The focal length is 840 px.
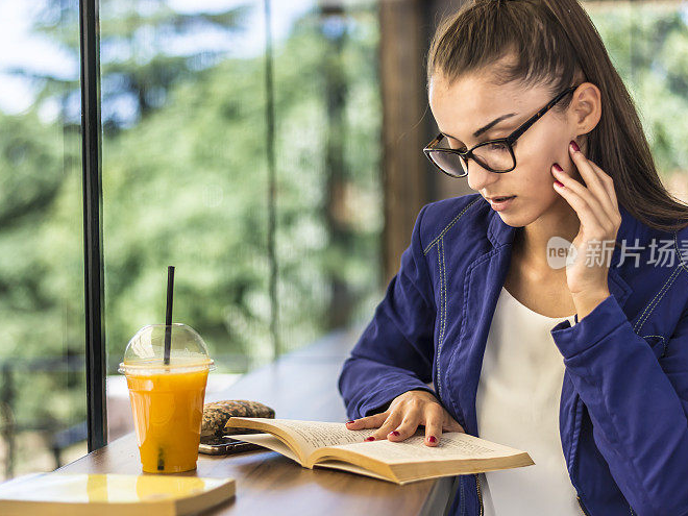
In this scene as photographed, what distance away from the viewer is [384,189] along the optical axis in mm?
4662

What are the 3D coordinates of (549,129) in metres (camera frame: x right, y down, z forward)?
(0.28, -0.18, 1.14)

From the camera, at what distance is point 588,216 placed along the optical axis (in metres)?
1.10

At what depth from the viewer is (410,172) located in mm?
4982

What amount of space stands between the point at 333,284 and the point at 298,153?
0.69m

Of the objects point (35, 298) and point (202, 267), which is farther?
point (202, 267)

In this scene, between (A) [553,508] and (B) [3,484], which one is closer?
(B) [3,484]

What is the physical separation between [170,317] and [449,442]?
0.39 meters

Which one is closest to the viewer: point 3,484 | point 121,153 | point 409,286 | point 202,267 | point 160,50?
point 3,484

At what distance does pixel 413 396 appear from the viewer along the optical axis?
120 cm

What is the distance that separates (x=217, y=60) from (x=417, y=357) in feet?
5.11

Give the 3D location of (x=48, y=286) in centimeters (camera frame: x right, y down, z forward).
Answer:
(-46, 4, 130)

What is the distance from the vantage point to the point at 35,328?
4.21 ft

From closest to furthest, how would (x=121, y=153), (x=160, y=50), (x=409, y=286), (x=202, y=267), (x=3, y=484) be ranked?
(x=3, y=484) → (x=409, y=286) → (x=121, y=153) → (x=160, y=50) → (x=202, y=267)

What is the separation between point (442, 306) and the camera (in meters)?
1.34

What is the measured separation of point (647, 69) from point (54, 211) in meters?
4.60

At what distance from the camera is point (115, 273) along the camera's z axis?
5.05ft

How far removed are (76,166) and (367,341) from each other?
21.8 inches

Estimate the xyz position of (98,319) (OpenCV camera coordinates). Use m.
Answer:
(-0.39, 0.10, 1.35)

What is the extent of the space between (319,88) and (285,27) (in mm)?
418

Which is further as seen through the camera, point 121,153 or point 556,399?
point 121,153

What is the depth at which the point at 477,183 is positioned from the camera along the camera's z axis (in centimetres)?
115

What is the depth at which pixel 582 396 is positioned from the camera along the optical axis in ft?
3.52
